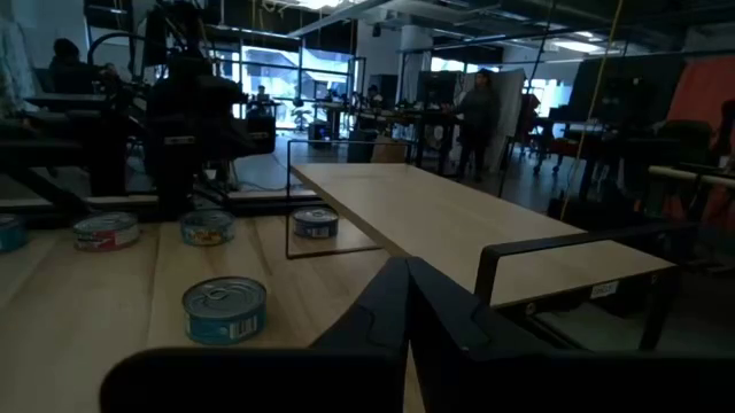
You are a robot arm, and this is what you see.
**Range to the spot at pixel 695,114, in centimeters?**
257.7 cm

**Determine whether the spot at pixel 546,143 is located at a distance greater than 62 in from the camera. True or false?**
true

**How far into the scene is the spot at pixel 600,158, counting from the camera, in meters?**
2.515 m

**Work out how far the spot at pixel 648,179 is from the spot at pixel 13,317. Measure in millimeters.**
2773 mm

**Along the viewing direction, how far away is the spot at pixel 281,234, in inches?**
25.7 in

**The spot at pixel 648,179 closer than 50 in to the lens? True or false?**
false

